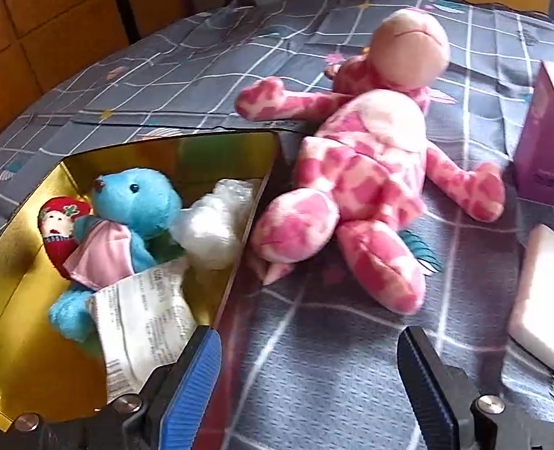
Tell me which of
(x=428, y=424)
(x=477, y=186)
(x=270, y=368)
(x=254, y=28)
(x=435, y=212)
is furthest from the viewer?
(x=254, y=28)

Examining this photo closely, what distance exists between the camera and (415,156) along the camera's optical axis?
0.229m

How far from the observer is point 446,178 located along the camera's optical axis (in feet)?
0.926

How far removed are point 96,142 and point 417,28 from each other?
44.5cm

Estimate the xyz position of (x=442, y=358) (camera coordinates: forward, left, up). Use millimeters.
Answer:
(197, -100, -82)

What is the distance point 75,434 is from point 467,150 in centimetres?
35.6

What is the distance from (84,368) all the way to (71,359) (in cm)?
1.8

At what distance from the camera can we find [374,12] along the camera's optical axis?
589mm

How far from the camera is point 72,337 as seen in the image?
24.0cm

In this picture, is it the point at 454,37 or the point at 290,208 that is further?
the point at 454,37

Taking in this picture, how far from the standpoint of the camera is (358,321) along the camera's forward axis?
0.225 metres

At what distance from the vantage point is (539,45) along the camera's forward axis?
0.468 metres

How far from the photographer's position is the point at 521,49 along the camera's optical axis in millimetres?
470

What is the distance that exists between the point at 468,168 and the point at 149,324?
0.953ft

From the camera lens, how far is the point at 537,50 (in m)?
0.459

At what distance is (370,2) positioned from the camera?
0.615 meters

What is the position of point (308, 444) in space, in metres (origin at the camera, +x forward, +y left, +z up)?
(0.175, -0.015, -0.121)

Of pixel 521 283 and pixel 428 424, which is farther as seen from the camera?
pixel 521 283

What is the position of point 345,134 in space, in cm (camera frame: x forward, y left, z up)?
(23.0, -4.4, 5.9)

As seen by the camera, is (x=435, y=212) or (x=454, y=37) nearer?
(x=435, y=212)

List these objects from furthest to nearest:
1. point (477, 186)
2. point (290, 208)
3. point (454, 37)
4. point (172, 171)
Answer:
point (454, 37) → point (172, 171) → point (477, 186) → point (290, 208)

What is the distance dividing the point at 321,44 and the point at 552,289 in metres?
0.522

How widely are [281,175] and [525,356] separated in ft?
0.698
